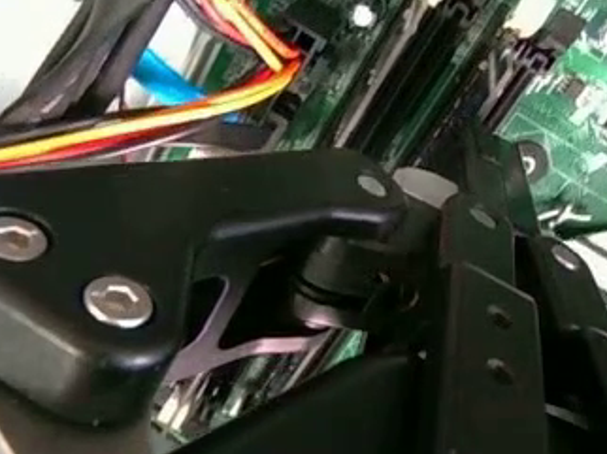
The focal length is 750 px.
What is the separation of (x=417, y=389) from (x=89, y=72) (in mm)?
91

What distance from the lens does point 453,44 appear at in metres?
0.17

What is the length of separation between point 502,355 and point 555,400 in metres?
0.02

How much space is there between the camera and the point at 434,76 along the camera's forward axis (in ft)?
0.57

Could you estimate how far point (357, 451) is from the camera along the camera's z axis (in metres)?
0.08

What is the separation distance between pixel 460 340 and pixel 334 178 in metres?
0.04

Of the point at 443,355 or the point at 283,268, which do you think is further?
the point at 283,268

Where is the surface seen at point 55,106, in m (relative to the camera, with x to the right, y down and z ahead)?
(-0.045, -0.022, 0.146)

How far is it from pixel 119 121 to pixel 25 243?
0.07 meters

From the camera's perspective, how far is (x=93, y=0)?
0.425 ft

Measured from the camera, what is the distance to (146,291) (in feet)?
0.27

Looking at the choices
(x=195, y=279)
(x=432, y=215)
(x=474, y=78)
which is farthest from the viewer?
(x=474, y=78)

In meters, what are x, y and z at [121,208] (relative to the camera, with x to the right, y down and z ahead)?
(-0.021, -0.002, 0.091)

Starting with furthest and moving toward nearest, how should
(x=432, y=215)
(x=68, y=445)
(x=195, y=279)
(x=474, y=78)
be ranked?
(x=474, y=78)
(x=432, y=215)
(x=195, y=279)
(x=68, y=445)

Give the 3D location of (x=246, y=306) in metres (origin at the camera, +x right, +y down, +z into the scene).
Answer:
(-0.008, 0.012, 0.114)

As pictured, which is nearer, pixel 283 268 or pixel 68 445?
pixel 68 445

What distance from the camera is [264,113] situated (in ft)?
0.56

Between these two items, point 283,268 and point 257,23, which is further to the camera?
point 257,23

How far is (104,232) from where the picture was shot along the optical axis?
0.09 m

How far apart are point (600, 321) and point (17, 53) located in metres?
0.18

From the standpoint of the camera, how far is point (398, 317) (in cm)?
11.2

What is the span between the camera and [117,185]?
0.09m

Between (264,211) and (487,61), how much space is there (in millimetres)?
92
